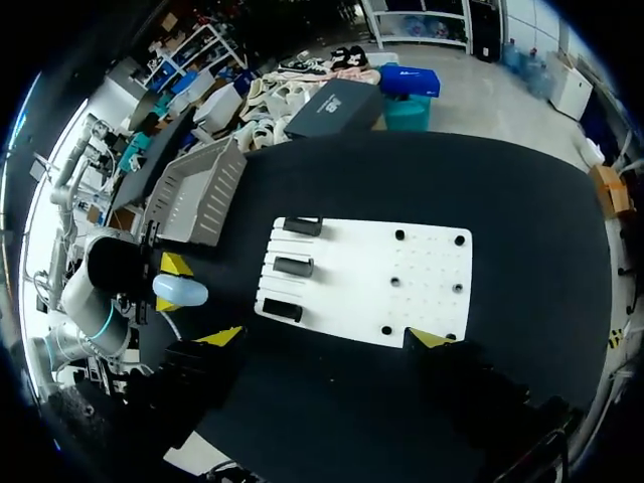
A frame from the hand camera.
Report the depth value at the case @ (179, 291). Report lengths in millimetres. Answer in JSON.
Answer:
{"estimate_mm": 146}
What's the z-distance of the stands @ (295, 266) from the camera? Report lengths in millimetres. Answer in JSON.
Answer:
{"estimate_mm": 279}
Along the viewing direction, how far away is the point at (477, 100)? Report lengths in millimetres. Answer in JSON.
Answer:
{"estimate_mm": 1082}
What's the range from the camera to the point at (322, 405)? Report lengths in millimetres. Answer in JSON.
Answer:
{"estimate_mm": 242}
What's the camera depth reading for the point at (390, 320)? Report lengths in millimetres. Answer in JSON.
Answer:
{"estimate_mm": 241}
